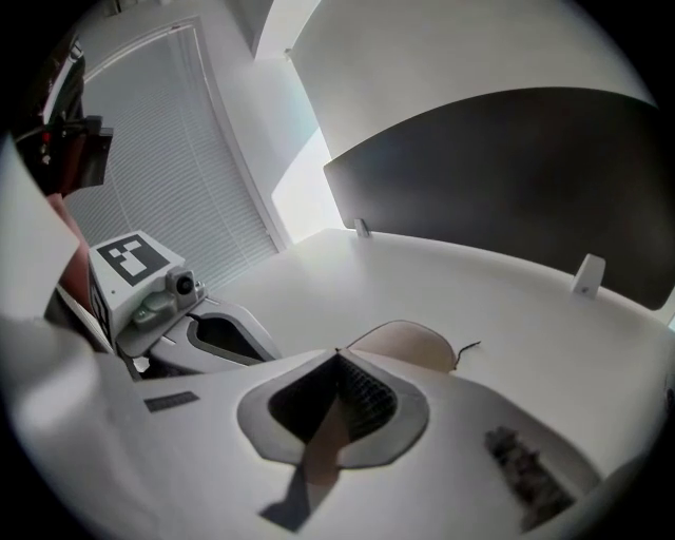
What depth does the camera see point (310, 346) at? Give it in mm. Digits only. 221
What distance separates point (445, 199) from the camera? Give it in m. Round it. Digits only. 0.24
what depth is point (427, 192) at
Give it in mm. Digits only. 261
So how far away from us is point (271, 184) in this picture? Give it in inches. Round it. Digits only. 25
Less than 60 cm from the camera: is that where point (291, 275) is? yes
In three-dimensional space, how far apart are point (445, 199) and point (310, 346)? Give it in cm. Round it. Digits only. 33
